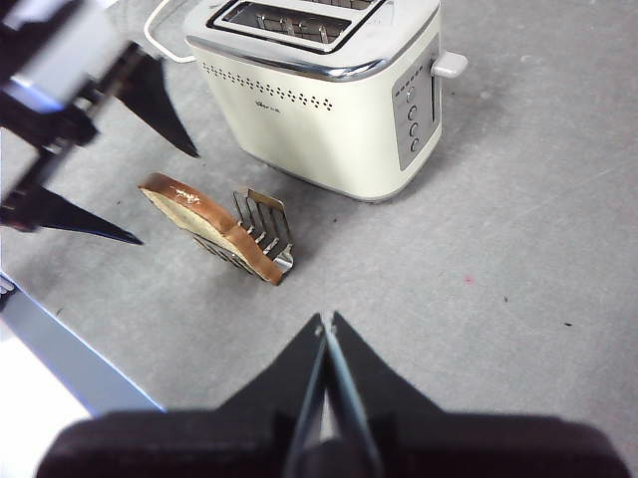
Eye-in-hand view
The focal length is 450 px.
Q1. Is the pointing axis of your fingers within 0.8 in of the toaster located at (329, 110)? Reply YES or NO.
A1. NO

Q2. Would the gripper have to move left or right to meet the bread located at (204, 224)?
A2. left

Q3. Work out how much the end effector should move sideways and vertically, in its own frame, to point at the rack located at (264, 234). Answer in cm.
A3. left: 7.1 cm / down: 10.9 cm

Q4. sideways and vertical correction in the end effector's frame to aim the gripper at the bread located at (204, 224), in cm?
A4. left: 9.6 cm / down: 4.6 cm

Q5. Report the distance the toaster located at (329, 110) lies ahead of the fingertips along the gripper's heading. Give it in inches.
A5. 11.8 in

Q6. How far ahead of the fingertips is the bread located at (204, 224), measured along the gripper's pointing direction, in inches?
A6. 8.9 in

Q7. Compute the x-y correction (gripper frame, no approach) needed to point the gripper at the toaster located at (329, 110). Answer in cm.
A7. right: 0.2 cm / up: 3.4 cm

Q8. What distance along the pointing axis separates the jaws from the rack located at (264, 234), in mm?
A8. 370 mm

